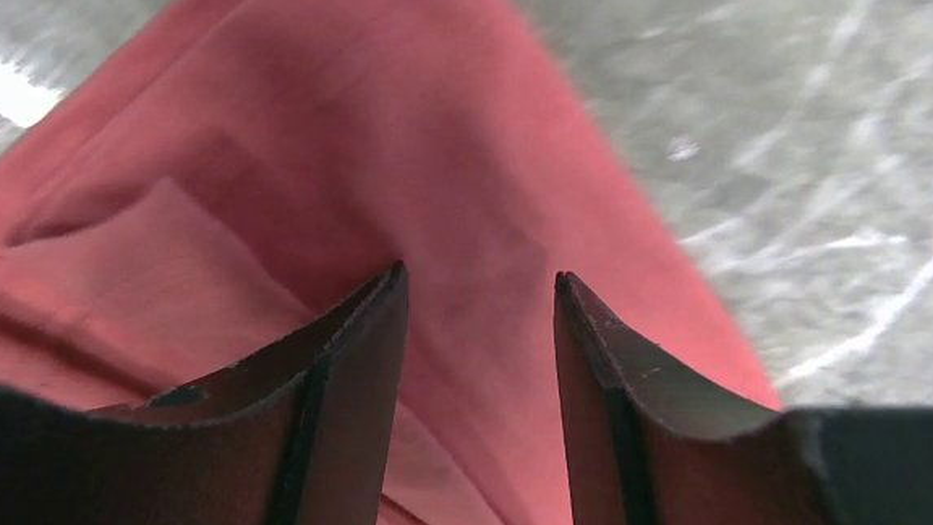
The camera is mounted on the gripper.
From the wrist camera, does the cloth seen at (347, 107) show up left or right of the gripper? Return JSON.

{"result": "left"}

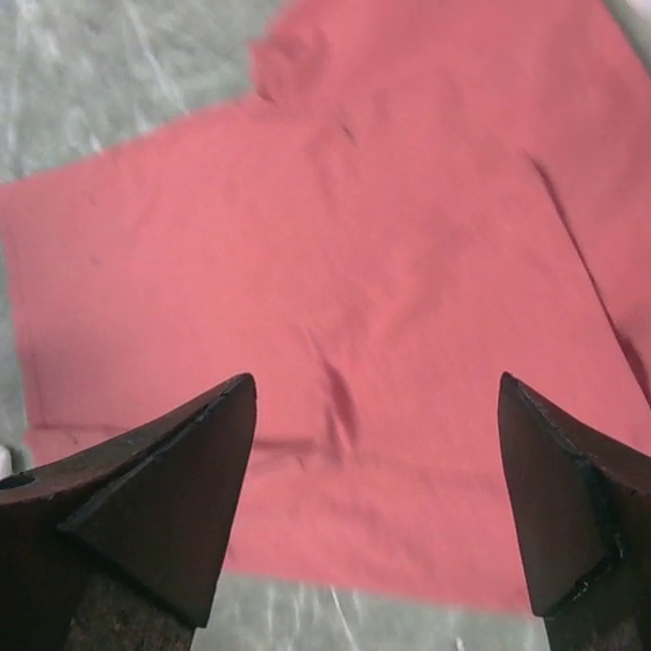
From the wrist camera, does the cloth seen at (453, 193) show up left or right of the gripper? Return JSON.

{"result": "right"}

